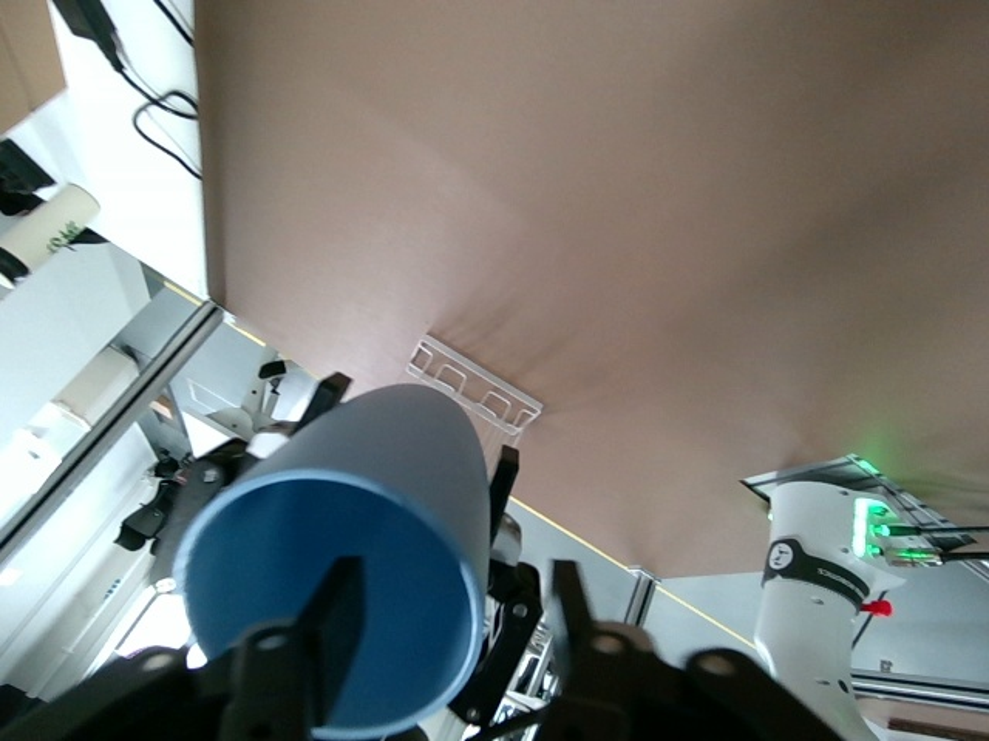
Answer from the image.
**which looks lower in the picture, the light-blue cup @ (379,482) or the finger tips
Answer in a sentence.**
In the picture, the finger tips appear lower than the light-blue cup @ (379,482).

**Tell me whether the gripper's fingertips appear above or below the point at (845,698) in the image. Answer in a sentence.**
The gripper's fingertips appear above the point at (845,698) in the image.

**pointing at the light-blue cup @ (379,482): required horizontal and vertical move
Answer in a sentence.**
1.9cm to the left and 3.3cm up should do it.

